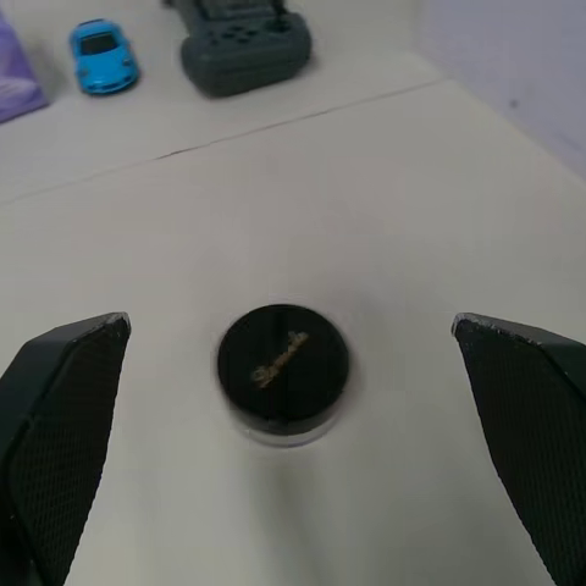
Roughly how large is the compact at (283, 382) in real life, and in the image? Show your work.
Real span ~ 5.2 cm
Opposite edges: (283, 305), (283, 446)
Span in the image = 446 - 305 = 141 px
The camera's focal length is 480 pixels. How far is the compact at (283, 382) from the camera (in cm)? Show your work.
Depth = focal length * real span / span in the image = 480 * 5.2 / 141 = 17.7 cm
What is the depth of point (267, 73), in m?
0.345
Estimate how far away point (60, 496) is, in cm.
6.6
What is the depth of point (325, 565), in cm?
14.8
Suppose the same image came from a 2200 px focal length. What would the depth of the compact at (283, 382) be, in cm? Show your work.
Depth = focal length * real span / span in the image = 2200 * 5.2 / 141 = 81.1 cm
